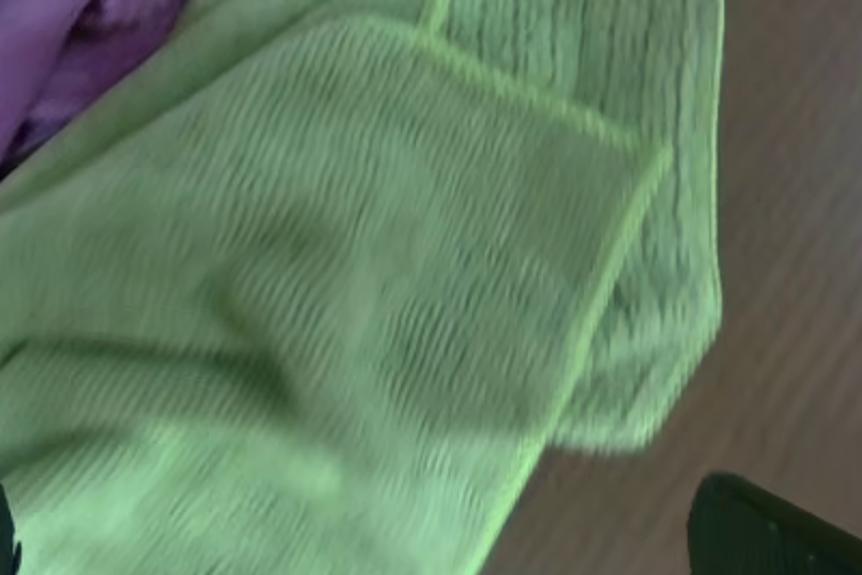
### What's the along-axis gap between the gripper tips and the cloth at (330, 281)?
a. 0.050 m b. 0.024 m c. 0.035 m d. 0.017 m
a

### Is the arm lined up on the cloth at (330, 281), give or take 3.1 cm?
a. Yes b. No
a

